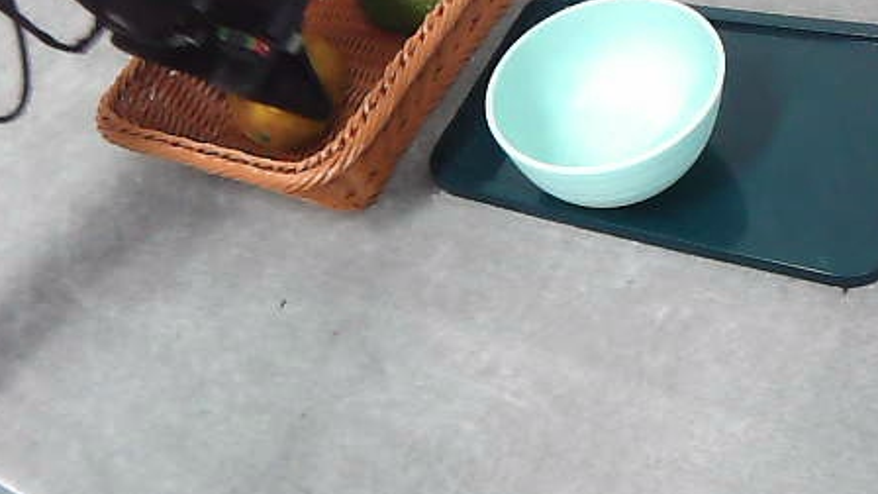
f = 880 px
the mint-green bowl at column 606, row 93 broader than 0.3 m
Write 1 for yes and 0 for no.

0

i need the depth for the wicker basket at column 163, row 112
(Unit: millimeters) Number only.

547

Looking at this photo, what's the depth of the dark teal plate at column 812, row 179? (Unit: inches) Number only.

17.5

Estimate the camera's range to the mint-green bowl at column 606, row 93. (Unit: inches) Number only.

19.4

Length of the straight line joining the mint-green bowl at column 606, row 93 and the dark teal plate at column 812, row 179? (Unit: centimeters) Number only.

12.6

